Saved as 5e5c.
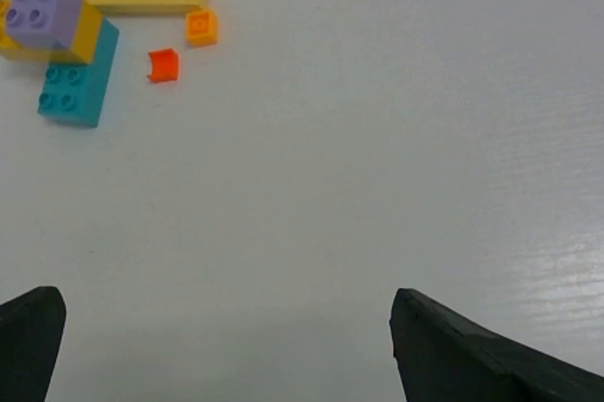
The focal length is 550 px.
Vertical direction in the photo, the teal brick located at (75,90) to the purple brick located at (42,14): up.
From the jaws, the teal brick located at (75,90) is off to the left as seen in the photo.
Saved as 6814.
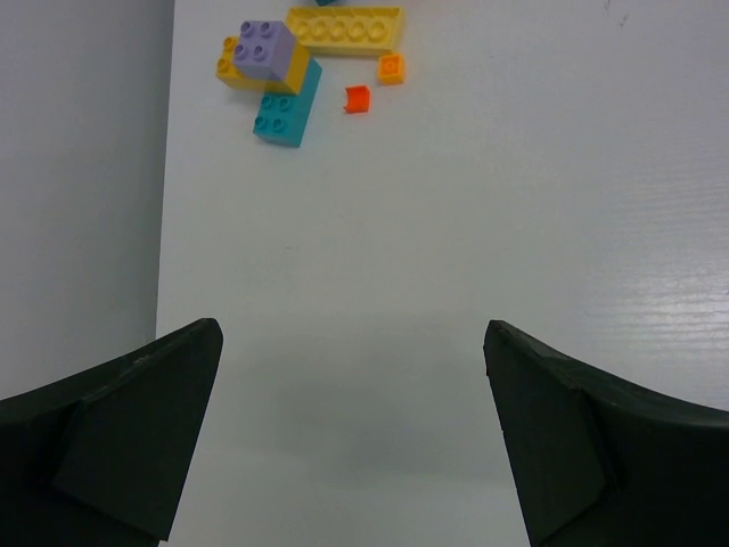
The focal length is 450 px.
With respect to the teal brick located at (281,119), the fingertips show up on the right side of the frame.
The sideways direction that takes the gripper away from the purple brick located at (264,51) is right.
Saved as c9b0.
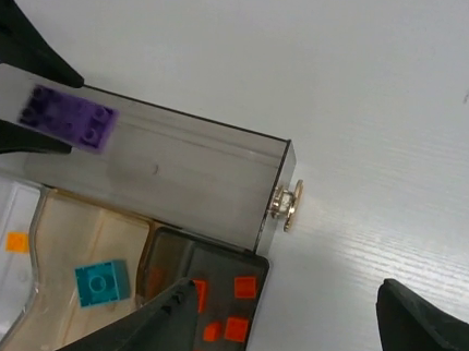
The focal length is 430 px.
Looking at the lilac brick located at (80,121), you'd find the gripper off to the right in this shot.
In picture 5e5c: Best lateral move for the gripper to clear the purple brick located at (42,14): right.
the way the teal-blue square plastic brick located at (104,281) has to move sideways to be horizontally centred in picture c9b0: right.
